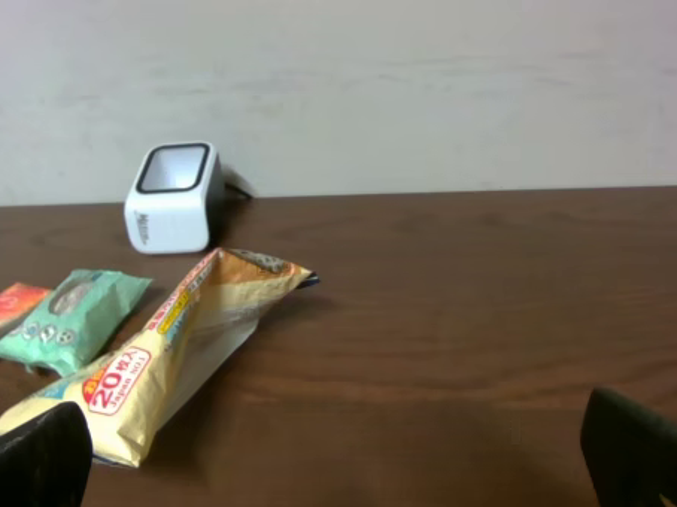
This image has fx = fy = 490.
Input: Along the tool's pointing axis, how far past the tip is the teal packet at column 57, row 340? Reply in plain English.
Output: The forward offset of the teal packet at column 57, row 340 from the gripper's fingertips along the gripper's pointing direction is 0.227 m.
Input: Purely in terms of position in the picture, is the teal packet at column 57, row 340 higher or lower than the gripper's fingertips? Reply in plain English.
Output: The teal packet at column 57, row 340 is higher in the picture.
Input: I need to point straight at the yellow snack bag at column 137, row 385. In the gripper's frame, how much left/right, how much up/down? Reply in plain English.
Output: To center the yellow snack bag at column 137, row 385 on the tool axis, the gripper moves 0.098 m left and 0.088 m down.
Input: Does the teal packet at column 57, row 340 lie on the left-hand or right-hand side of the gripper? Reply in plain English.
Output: To center on the teal packet at column 57, row 340, the arm must translate left.
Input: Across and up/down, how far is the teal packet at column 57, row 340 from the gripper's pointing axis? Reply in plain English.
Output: The sideways and vertical offset from the gripper's axis to the teal packet at column 57, row 340 is 0.200 m left and 0.127 m down.
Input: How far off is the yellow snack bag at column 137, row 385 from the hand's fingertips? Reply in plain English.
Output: The distance separating the yellow snack bag at column 137, row 385 from the fingertips is 0.183 m.
